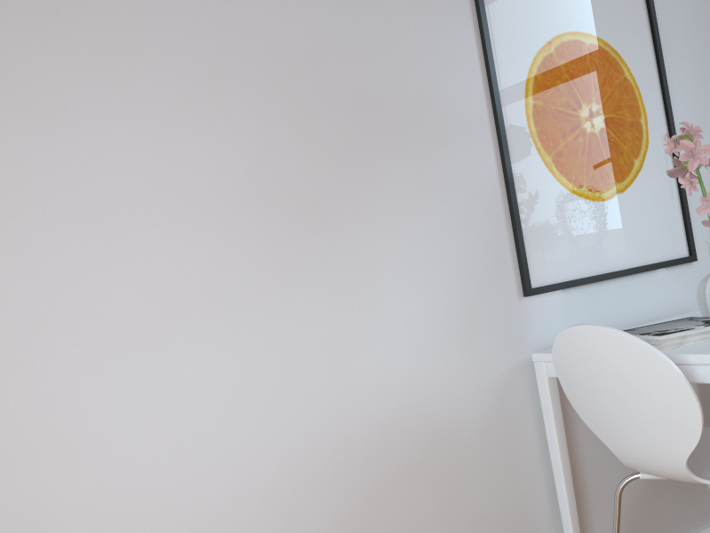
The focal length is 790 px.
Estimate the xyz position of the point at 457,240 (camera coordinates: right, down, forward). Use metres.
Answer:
(0.29, -0.07, 2.22)

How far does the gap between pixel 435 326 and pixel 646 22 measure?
138cm

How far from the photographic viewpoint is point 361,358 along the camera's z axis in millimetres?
2025

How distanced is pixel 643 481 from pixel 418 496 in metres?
0.88

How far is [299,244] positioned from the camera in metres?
1.96

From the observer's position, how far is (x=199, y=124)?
6.07 ft

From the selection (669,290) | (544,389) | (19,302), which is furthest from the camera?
(669,290)

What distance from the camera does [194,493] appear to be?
176 centimetres

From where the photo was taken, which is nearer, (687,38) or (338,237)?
(338,237)

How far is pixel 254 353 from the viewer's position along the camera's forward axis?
1.87 m

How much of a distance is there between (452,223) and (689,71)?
1245 mm

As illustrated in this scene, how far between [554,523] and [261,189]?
51.3 inches

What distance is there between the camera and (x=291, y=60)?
6.55ft

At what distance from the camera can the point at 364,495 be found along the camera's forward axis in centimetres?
199

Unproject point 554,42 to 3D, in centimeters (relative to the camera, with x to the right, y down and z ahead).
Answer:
(62, -70, 249)

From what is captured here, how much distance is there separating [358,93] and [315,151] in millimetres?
217

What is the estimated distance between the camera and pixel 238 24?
1.93 meters

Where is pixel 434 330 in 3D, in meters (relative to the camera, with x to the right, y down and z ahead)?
(0.22, 0.17, 2.16)

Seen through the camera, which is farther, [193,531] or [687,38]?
[687,38]

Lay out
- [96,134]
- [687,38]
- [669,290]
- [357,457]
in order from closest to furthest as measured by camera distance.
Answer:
[96,134] < [357,457] < [669,290] < [687,38]

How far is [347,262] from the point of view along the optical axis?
2029 millimetres

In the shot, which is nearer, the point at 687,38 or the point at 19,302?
the point at 19,302

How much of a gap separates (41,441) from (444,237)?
1167 millimetres
